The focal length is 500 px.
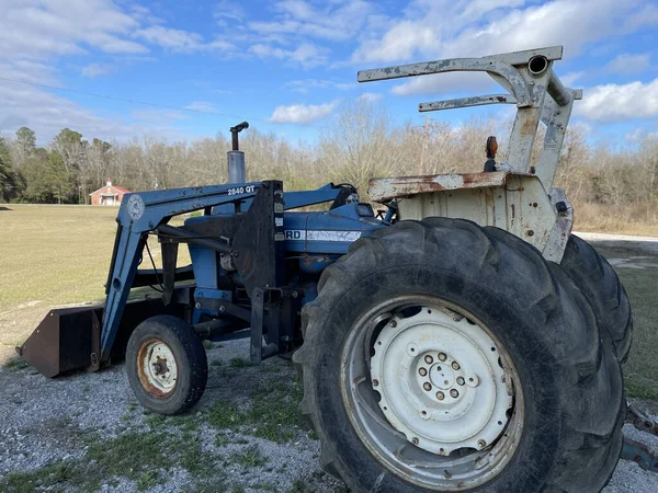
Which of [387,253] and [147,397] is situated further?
[147,397]

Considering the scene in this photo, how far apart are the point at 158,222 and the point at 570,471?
3520 mm

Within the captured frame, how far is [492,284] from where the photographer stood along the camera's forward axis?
82.7 inches

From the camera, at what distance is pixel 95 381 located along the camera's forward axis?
471cm

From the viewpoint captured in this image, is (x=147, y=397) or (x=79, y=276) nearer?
(x=147, y=397)

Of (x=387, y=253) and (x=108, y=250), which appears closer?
(x=387, y=253)

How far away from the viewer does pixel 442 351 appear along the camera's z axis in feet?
8.04

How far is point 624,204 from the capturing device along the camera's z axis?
1534 inches

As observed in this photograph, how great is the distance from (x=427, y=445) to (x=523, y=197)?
146cm

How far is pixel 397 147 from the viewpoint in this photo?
38.2 meters

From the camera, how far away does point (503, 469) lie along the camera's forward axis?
6.99 ft

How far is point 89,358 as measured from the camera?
4.84 metres

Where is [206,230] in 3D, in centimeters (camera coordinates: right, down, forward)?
(-103, -13, 420)

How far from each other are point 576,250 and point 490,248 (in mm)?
1798

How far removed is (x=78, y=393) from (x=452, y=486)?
3.58 meters

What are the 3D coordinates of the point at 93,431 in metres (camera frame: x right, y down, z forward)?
(-1.78, 1.39, 3.74)

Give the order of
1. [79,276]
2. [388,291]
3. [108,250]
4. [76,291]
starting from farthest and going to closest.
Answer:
[108,250], [79,276], [76,291], [388,291]

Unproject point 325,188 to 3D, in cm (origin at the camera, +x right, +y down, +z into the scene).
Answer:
(-4, -56, 480)

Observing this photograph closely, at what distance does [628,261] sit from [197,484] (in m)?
14.3

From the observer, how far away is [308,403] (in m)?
2.57

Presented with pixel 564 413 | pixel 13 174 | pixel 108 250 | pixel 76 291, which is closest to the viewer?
pixel 564 413

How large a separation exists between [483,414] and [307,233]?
192 cm

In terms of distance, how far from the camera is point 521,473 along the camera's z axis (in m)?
2.06
